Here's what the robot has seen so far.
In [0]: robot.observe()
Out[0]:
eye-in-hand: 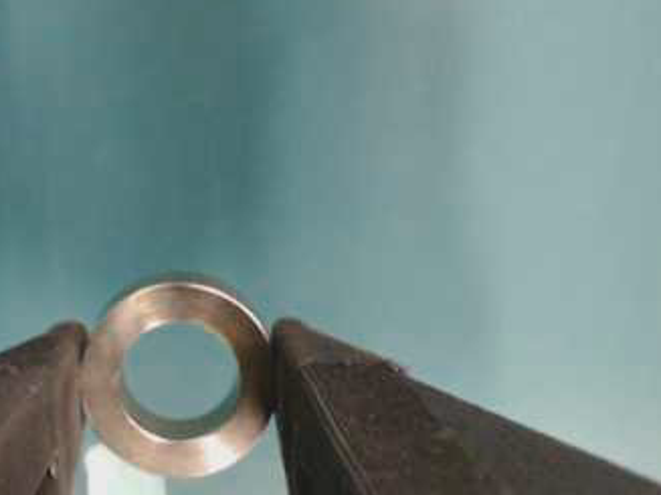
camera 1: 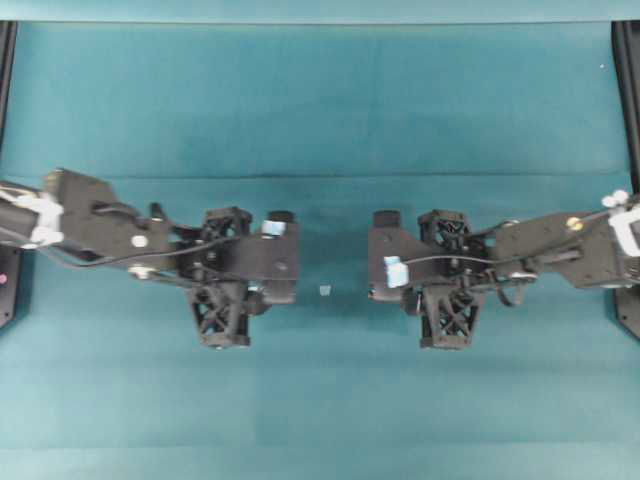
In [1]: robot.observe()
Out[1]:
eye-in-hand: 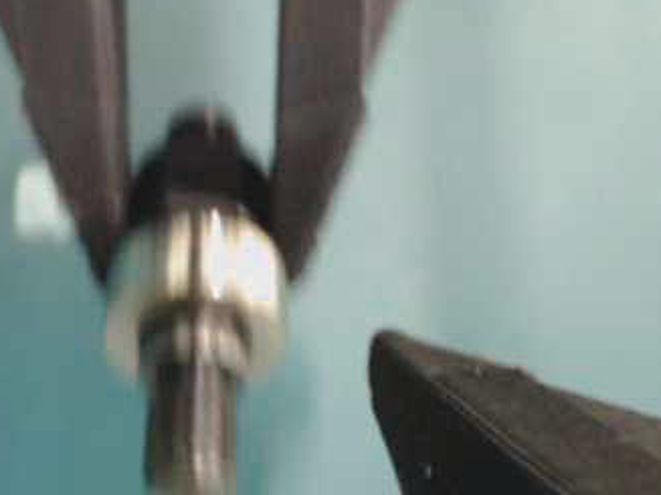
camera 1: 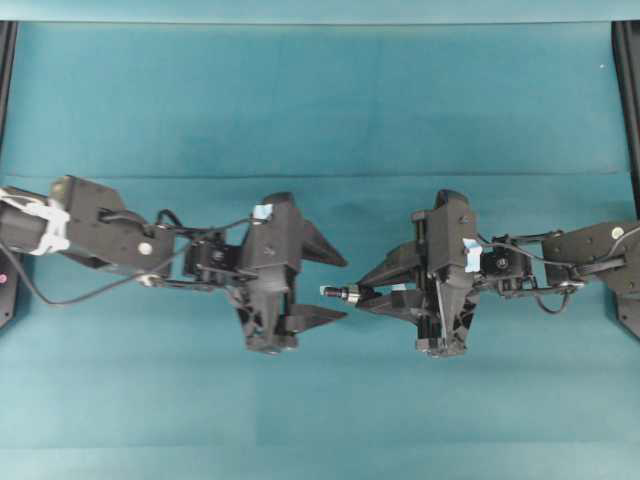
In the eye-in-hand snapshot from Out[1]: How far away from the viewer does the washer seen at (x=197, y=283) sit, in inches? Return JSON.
{"estimate_in": 5.4}
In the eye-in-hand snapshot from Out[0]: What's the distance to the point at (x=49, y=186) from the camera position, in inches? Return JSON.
{"estimate_in": 6.9}
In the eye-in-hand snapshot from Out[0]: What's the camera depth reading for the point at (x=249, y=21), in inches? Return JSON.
{"estimate_in": 6.9}
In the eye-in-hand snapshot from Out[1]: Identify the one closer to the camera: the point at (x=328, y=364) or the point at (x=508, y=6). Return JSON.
{"estimate": "point at (x=328, y=364)"}
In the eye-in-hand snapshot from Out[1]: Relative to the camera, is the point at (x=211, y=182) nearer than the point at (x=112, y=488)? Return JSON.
{"estimate": true}
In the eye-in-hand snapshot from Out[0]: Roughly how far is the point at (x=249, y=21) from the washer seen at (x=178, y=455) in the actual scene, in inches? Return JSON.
{"estimate_in": 2.4}
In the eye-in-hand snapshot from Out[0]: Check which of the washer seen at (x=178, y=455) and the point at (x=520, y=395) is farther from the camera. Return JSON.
{"estimate": "point at (x=520, y=395)"}
